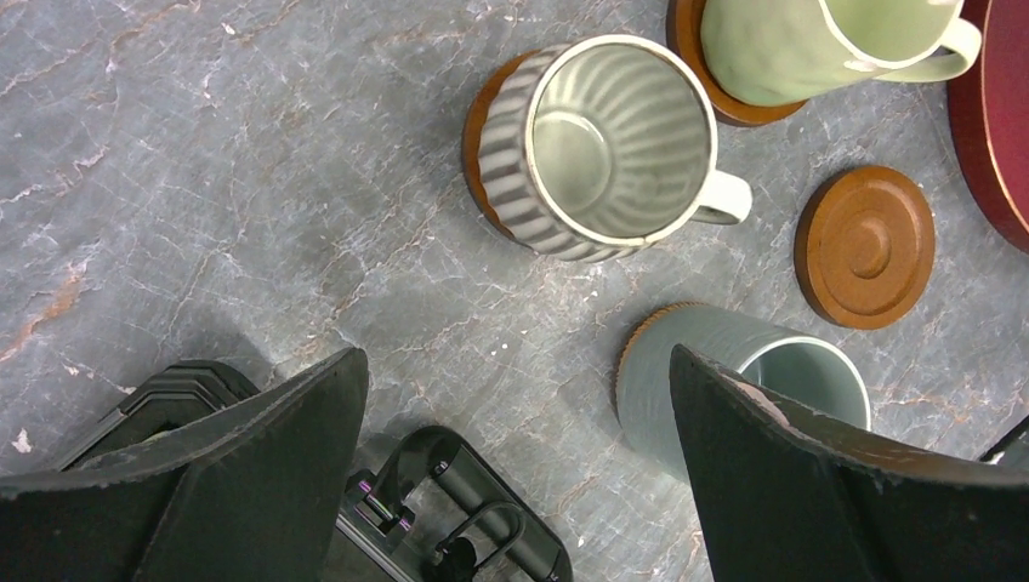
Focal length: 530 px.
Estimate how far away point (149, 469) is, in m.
0.067
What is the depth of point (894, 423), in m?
0.379
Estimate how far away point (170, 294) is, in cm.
25.0
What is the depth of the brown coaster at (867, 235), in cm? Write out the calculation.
True size ~ 10.8 cm
Edge pixels: (863, 166), (863, 329)
Size in pixels = 329 - 166 = 163 px
Distance = focal length * true size / size in pixels = 530 * 10.8 / 163 = 35.1 cm
